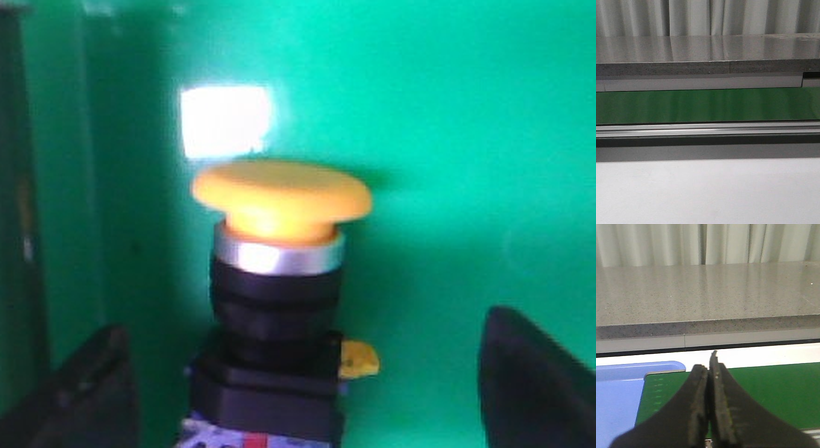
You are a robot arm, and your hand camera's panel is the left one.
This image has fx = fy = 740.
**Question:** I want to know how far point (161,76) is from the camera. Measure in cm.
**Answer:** It's roughly 17.7 cm from the lens.

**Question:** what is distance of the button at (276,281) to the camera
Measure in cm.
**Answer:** It's 15.1 cm away.

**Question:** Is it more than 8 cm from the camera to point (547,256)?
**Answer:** yes

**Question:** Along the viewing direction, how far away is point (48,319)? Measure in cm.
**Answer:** That's 13.6 cm.

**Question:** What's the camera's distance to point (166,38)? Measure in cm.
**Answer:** About 17.6 cm.

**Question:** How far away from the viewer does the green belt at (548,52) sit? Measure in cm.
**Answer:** Estimated at 17.2 cm.

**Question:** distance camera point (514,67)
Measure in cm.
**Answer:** 17.3 cm or so.

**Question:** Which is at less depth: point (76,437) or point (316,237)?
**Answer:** point (76,437)

